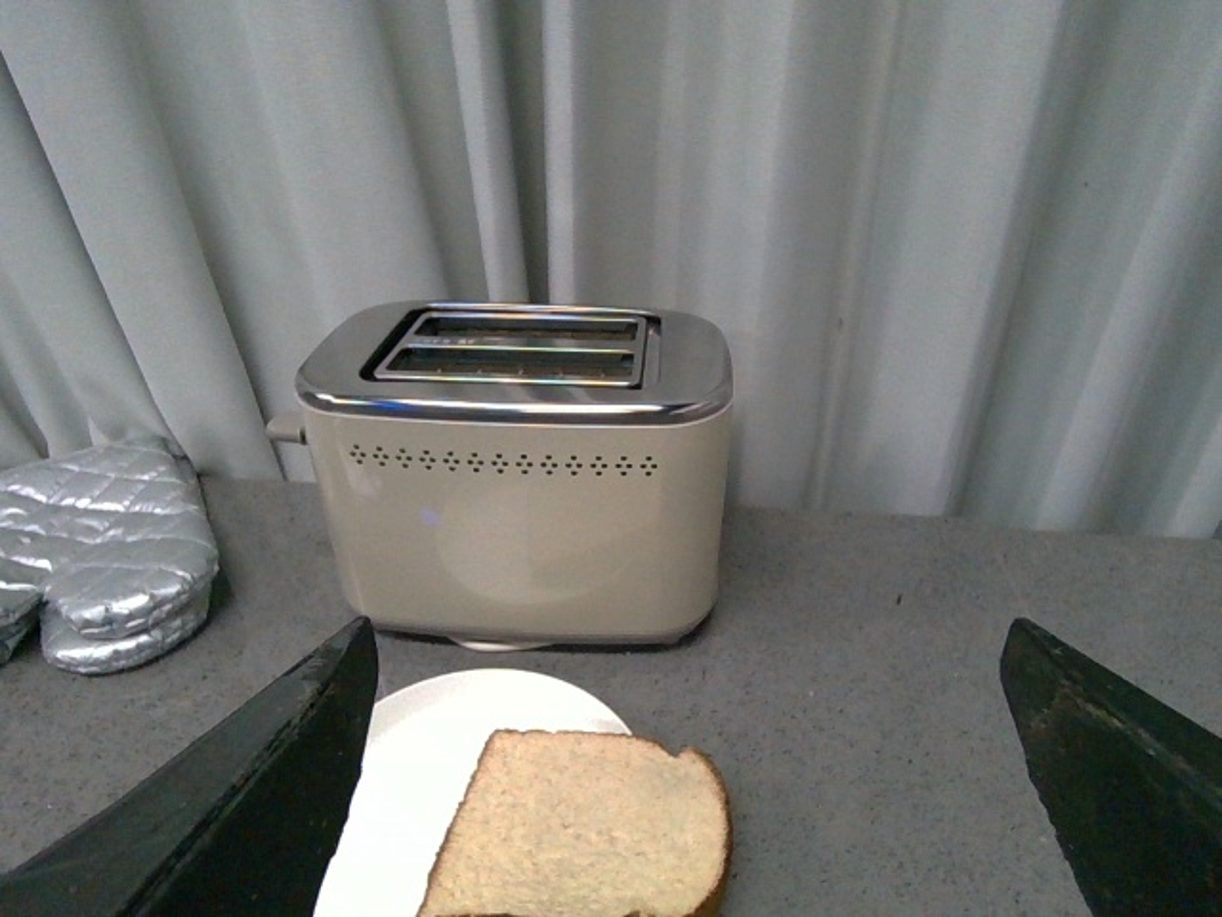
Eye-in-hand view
Operator: What's the distance to the toaster from the camera position?
Robot: 410 mm
Operator: Any idea how wide the toaster is?
Robot: 235 mm
Operator: In this picture, how far from the camera is the silver oven mitt located at 107,539?
Robot: 548 mm
